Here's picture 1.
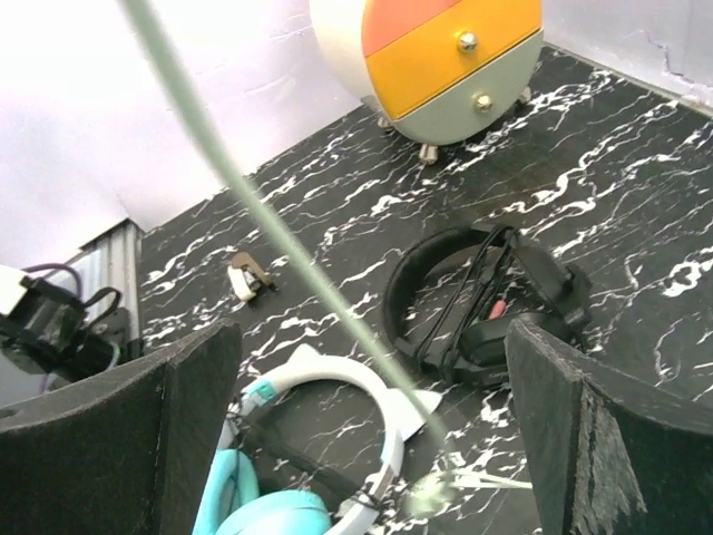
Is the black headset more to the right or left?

Right

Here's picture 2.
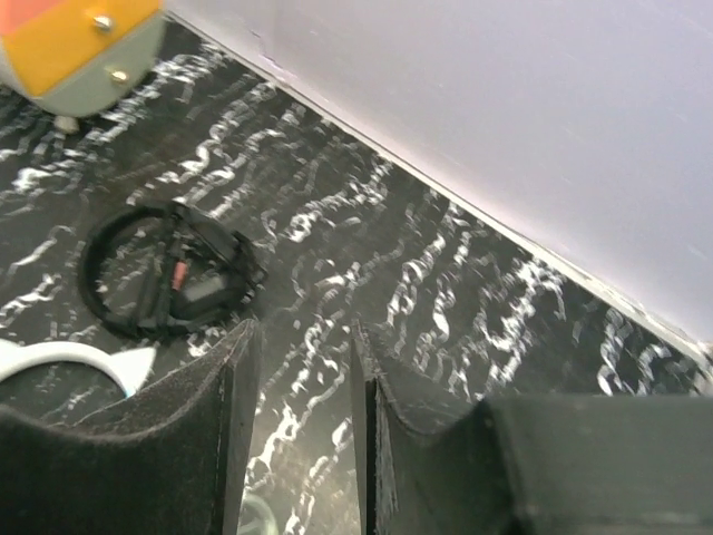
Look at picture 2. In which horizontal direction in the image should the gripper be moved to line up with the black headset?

Left

